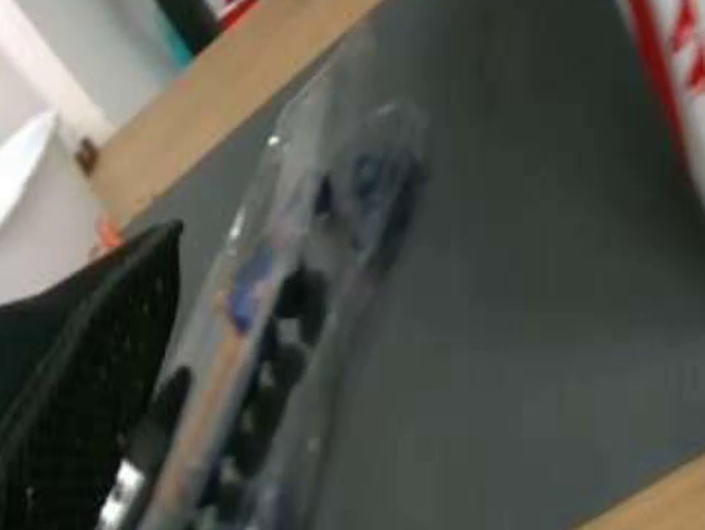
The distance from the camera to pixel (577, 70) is 330 millimeters.
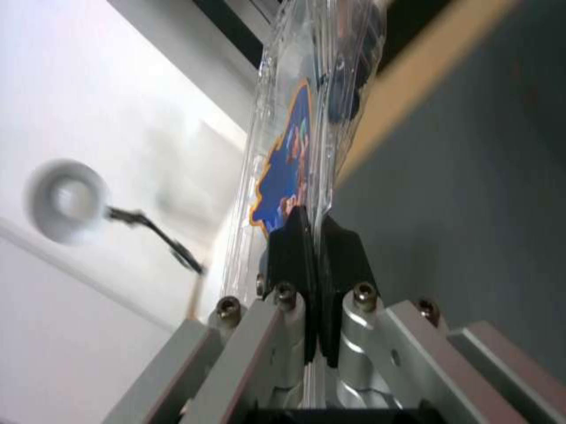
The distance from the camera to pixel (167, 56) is 670 millimeters.
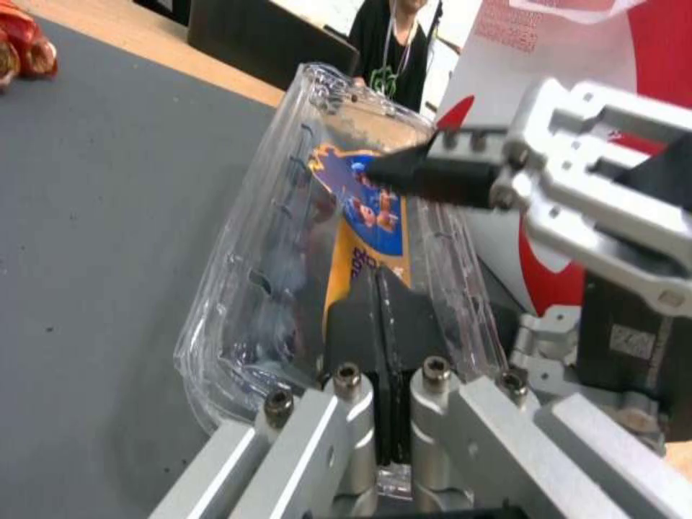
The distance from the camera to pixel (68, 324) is 106 millimeters.
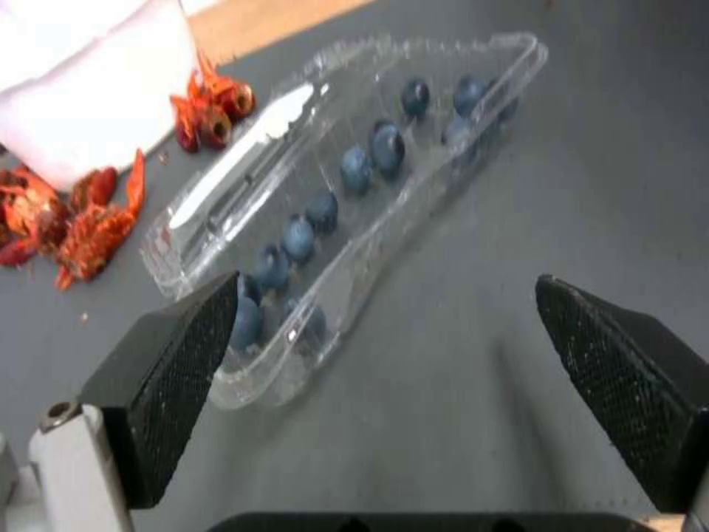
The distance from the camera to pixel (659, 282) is 138 millimeters.
